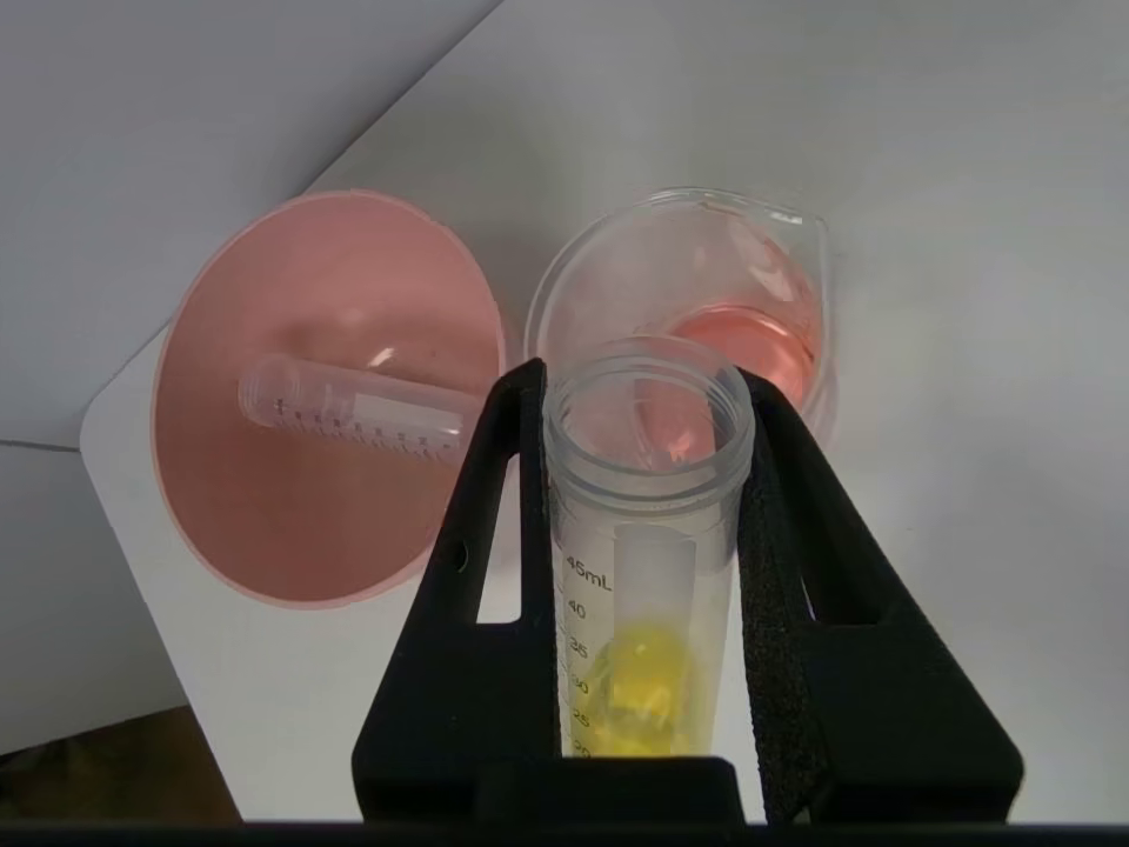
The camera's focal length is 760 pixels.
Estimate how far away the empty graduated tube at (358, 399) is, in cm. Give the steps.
Actual size ≈ 2.8 cm
Opposite edges: (350, 440), (364, 372)
Size in the image = √((364 − 350)² + (440 − 372)²) = 69 px
Depth = focal length × actual size / size in the image = 760 × 2.8 / 69 = 30.8 cm
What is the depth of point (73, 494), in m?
0.457
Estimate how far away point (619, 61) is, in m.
0.332
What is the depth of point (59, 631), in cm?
57.2
